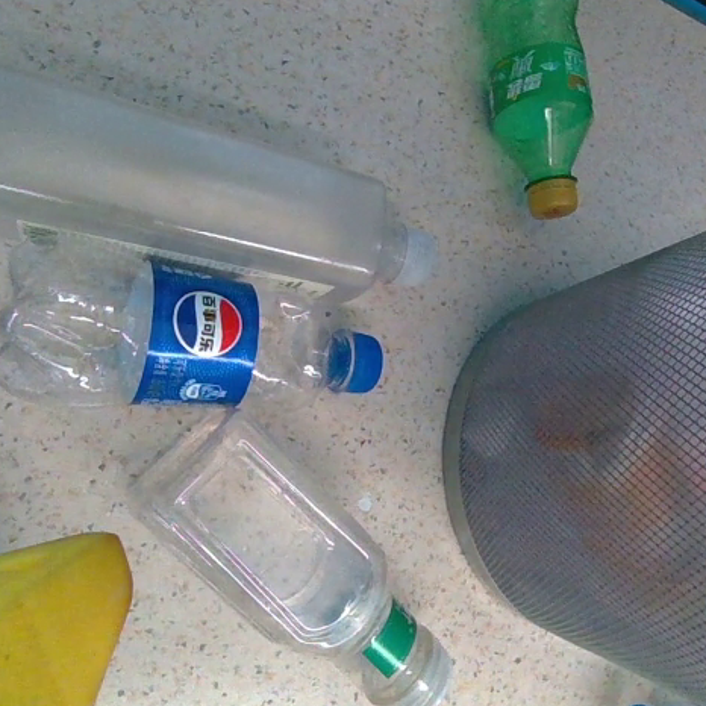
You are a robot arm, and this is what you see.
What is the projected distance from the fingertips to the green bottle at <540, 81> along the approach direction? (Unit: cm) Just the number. 31.1
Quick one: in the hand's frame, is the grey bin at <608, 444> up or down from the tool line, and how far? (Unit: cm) down 6.8
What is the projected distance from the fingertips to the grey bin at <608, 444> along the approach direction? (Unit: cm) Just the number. 12.8
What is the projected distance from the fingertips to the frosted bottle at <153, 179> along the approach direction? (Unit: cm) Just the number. 16.3
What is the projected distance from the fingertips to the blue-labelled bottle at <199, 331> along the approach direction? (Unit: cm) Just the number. 13.5
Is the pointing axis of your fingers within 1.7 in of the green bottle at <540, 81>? no
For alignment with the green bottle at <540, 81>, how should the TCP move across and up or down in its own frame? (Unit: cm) right 6.9 / up 5.8
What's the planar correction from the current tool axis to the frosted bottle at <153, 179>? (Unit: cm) left 10.3 / up 2.9
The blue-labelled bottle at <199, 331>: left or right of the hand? left
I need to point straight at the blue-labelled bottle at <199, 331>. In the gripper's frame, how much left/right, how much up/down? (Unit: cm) left 8.4 / down 2.2
